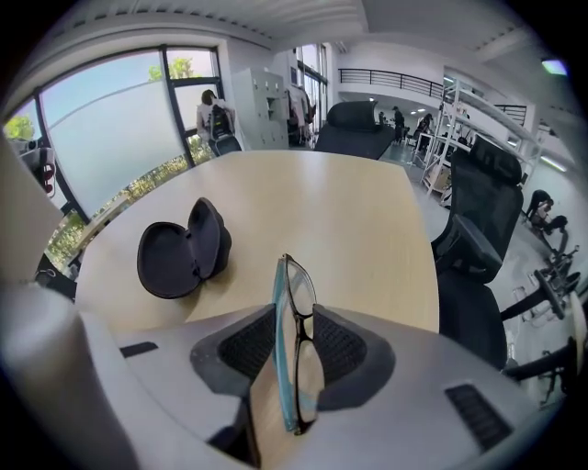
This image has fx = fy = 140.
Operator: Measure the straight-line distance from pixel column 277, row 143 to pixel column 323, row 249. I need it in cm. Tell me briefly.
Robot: It's about 284.7 cm.
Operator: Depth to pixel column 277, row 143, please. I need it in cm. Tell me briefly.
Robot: I'd say 235.7 cm.
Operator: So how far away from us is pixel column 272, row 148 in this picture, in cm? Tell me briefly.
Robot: Somewhere near 229.1 cm.
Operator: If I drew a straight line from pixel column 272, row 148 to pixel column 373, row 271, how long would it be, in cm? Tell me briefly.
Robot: The distance is about 276.4 cm.
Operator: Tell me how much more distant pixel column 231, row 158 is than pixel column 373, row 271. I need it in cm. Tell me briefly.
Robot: Approximately 49.7 cm.
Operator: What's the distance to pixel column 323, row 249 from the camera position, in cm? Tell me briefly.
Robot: 19.7 cm, roughly.
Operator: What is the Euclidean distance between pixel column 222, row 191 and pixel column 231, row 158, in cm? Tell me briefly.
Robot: My estimate is 44.5 cm.
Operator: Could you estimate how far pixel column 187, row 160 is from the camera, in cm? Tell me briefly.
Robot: Looks like 167.8 cm.
